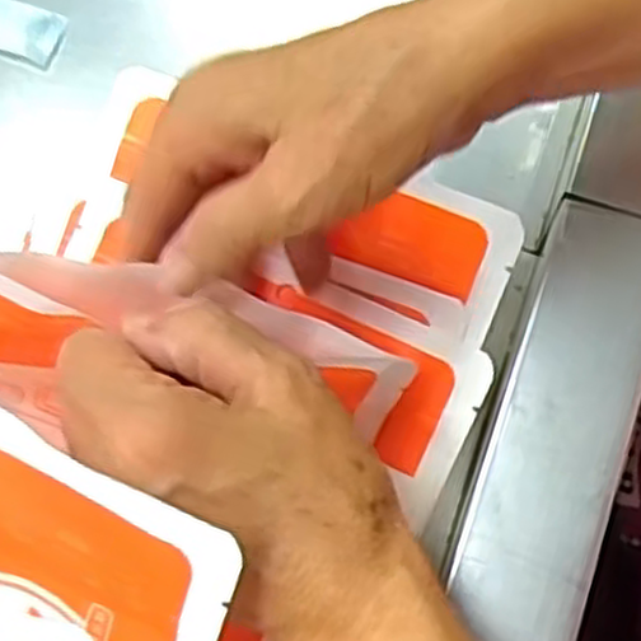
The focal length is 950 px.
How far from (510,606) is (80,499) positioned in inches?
5.49

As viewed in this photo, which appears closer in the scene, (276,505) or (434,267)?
(276,505)

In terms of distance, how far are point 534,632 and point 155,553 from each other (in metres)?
0.13

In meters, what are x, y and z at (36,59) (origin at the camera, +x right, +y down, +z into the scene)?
(-0.130, -0.120, 0.452)

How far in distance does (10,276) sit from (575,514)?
0.626 feet

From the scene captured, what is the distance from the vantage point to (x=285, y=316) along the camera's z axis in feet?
1.04

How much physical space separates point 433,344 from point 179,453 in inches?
5.03

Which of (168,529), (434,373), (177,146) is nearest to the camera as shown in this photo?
(168,529)

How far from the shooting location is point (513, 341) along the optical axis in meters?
0.39

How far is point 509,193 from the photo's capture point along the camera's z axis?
1.374 feet

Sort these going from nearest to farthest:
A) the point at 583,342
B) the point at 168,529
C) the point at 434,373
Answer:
1. the point at 168,529
2. the point at 583,342
3. the point at 434,373

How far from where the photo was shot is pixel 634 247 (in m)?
0.33

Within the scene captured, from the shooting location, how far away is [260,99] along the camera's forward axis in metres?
0.27

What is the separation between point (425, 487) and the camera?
1.184 feet

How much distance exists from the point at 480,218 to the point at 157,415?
154 mm

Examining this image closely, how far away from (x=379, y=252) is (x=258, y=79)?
0.359 feet

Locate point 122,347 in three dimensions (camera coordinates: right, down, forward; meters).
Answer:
(-0.057, 0.008, 0.288)

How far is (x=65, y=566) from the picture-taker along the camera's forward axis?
0.909ft

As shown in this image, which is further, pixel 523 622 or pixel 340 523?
pixel 523 622

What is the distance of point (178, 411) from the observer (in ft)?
0.87

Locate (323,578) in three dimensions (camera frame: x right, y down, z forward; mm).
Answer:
(1, 71, 268)

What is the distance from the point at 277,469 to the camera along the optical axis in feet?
0.88

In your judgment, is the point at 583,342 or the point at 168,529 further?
the point at 583,342
